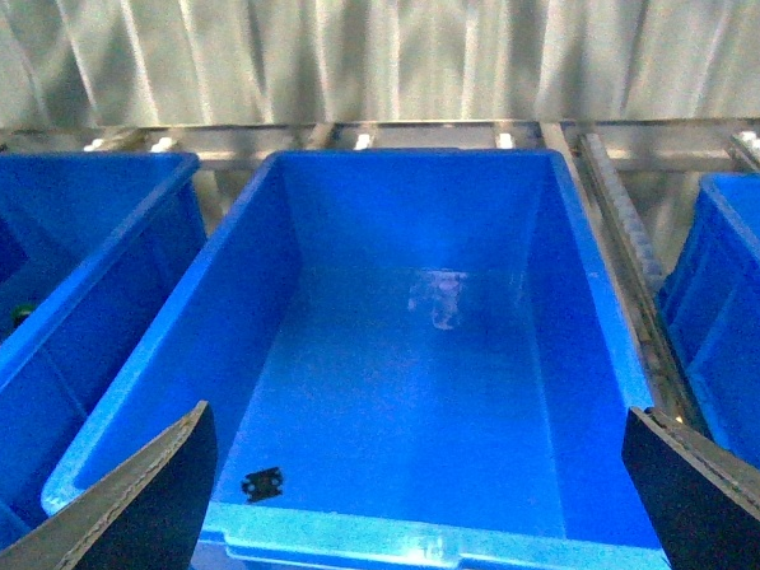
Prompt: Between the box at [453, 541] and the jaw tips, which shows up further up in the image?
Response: The jaw tips.

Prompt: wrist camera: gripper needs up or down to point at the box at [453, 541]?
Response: Down.

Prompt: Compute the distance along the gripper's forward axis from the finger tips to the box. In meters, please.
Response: 0.080 metres.

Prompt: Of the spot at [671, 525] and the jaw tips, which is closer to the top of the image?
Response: The jaw tips.

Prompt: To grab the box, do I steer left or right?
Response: Right.

